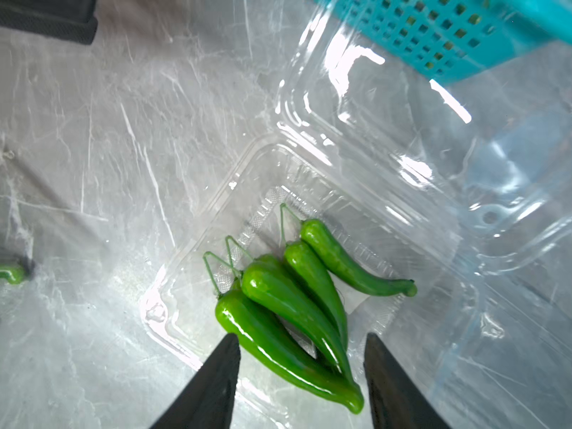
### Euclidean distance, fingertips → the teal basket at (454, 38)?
21.2 centimetres

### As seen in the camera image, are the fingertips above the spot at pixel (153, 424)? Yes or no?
yes

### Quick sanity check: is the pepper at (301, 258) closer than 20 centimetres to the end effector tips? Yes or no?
yes

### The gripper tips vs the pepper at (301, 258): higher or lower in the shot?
lower

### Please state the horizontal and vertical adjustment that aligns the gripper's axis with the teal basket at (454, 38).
10.8 centimetres right, then 11.3 centimetres up

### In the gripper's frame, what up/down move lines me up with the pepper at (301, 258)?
2.0 centimetres down

